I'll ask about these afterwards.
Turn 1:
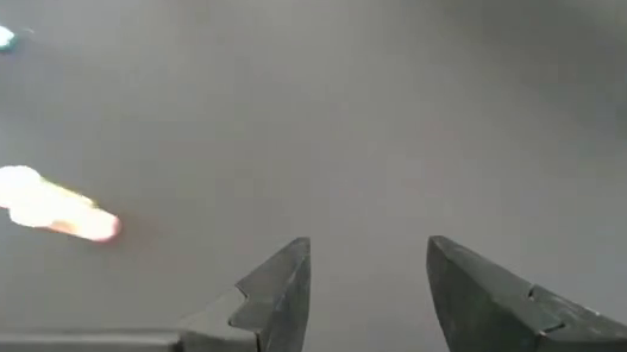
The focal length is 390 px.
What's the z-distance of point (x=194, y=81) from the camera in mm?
336
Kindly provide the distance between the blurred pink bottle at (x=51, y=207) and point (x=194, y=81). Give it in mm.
147
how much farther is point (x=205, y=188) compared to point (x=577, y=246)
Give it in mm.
70
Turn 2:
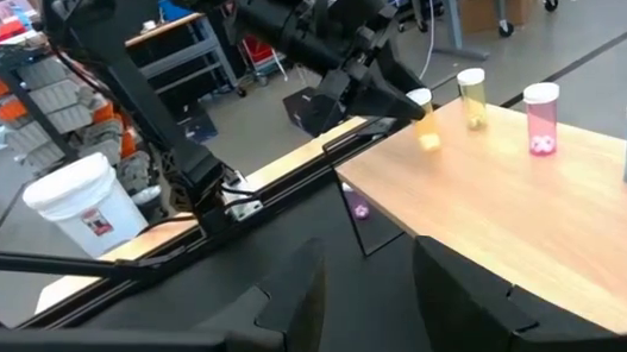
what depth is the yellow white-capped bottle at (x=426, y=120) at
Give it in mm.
392
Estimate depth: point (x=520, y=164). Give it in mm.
342
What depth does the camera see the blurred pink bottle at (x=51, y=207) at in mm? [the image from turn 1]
253
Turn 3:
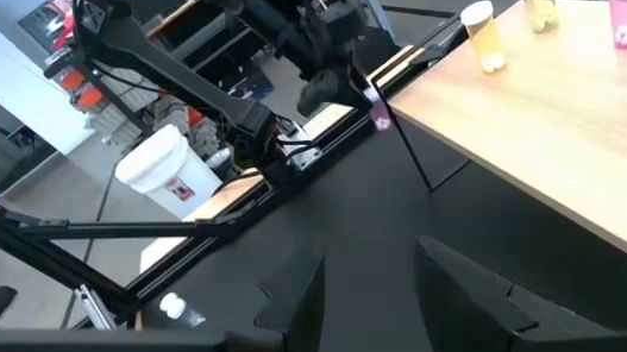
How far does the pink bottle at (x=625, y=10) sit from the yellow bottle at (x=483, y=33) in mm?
103
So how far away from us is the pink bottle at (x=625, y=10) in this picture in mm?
269
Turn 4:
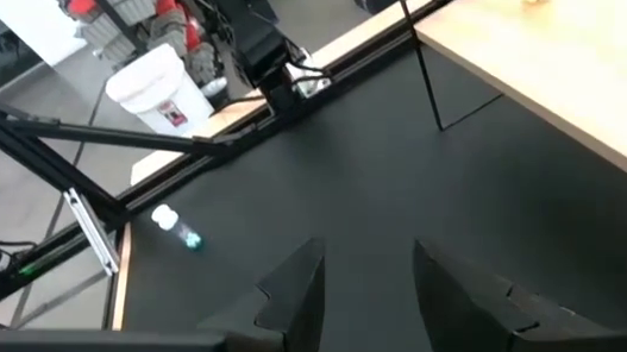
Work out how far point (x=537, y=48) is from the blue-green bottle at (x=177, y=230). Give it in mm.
467
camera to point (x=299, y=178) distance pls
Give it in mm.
548
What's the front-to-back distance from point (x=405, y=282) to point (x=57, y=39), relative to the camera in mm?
4358
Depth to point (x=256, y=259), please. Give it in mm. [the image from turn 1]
265
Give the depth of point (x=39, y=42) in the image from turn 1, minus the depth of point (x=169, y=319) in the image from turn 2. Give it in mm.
-155
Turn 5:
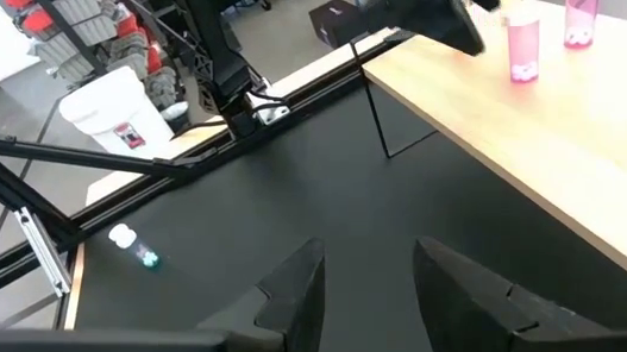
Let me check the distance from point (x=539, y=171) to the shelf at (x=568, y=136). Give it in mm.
41
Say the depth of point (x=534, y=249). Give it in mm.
367
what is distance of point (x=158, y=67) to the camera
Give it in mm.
2939
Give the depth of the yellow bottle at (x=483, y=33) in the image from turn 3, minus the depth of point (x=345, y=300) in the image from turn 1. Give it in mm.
101
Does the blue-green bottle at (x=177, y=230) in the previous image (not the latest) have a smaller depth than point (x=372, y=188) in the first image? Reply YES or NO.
NO.
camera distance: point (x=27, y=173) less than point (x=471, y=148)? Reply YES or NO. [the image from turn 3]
NO.
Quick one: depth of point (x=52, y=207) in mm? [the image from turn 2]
2050
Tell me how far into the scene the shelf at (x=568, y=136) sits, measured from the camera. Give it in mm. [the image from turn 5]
266
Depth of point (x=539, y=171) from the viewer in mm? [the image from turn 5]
253
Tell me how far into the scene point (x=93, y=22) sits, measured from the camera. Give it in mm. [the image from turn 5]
2250
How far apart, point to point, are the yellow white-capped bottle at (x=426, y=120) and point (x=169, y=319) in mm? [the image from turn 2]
445
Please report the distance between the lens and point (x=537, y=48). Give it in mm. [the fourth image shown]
290
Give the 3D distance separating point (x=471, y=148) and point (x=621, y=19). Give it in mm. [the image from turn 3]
142
